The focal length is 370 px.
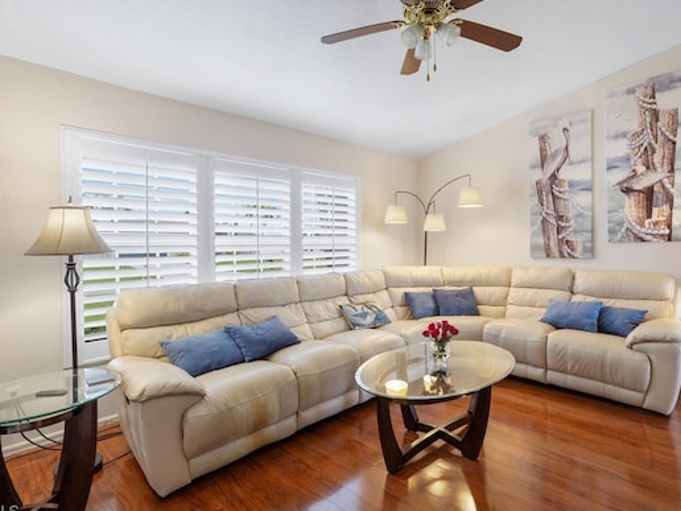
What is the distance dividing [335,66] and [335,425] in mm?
2787

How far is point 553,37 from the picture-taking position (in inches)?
115

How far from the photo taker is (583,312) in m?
3.40

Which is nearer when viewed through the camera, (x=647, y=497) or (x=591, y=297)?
(x=647, y=497)

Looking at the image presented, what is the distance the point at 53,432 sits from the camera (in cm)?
262

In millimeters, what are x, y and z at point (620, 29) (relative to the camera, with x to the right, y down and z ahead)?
(2283, -1838, 2929)

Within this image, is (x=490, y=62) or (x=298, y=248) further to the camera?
(x=298, y=248)

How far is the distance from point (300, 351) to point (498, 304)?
258 cm

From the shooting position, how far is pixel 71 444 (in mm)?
1864

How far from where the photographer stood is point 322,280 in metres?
3.80

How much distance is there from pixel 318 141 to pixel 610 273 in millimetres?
3338

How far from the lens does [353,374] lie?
9.45ft

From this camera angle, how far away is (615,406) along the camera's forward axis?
2961 millimetres

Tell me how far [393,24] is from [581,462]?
2.73 metres

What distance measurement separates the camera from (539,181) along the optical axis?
4.26 metres

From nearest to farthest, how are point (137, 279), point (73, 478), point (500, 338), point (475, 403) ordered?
point (73, 478) < point (475, 403) < point (137, 279) < point (500, 338)

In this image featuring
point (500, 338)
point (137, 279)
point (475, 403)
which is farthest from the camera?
point (500, 338)

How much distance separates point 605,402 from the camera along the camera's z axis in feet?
9.97

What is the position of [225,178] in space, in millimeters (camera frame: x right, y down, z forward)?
(-1070, -715, 3483)

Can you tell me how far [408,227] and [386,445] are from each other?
3.72 m

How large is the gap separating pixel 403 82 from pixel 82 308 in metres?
3.17

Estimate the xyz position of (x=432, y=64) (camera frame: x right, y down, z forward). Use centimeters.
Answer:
(78, -162, 309)

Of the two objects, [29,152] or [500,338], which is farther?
[500,338]
